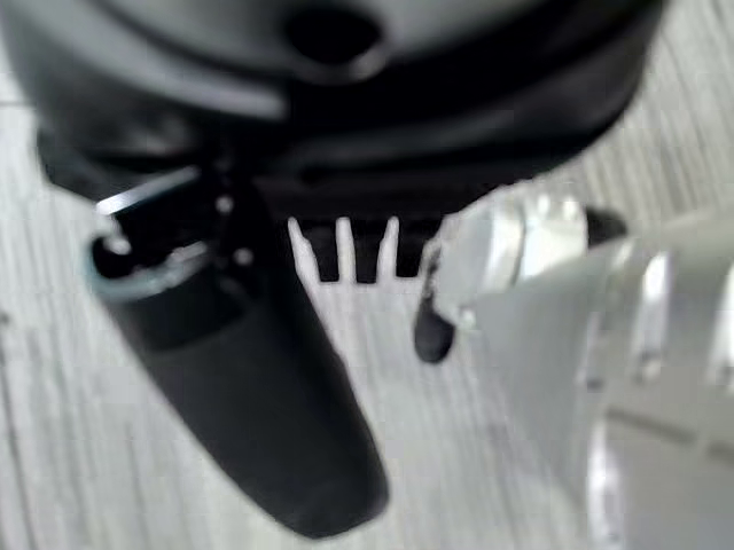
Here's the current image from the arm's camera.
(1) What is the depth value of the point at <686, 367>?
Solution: 0.07 m
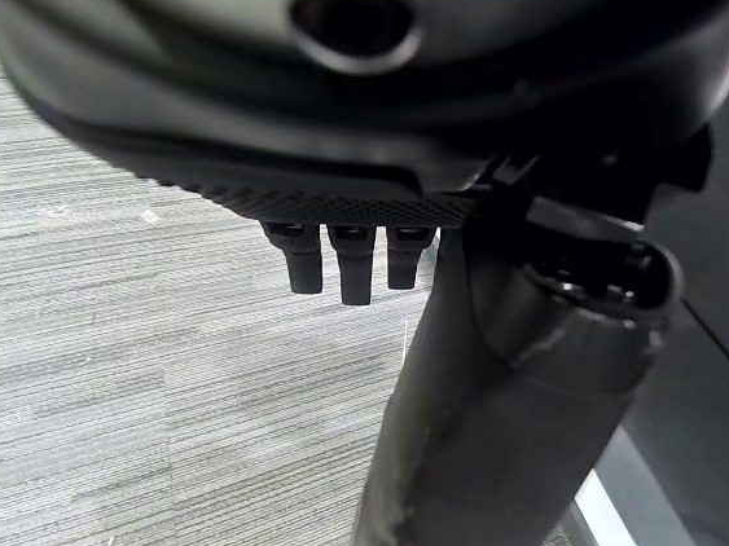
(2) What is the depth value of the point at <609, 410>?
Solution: 0.05 m
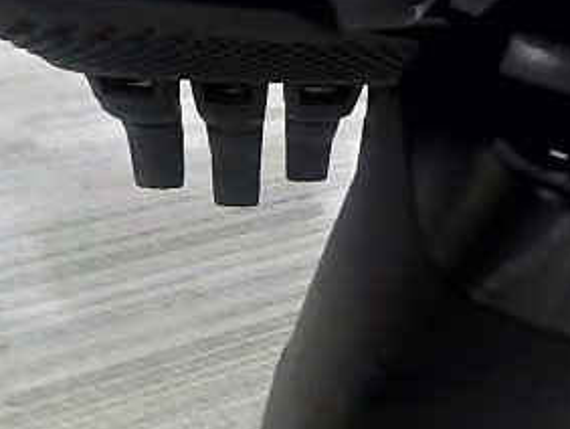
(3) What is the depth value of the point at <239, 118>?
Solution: 0.14 m
